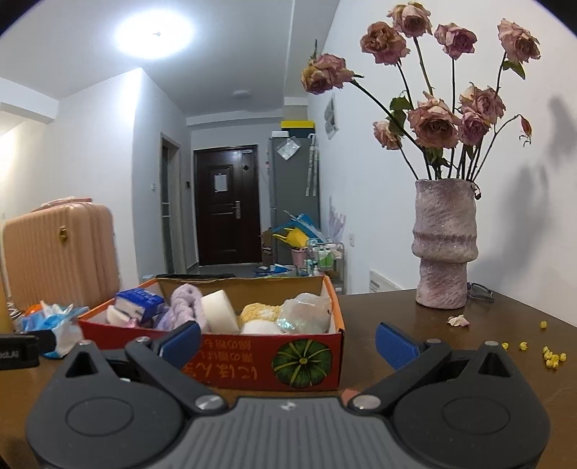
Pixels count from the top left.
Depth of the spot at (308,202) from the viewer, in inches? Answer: 118.1 inches
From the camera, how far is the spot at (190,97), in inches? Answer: 127.7 inches
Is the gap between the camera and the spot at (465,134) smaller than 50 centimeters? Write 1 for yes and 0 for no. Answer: 1
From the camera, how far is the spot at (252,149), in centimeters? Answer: 449.9 centimeters
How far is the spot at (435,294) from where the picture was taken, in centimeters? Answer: 45.1 centimeters
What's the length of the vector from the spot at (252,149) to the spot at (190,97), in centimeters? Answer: 154.7 centimeters
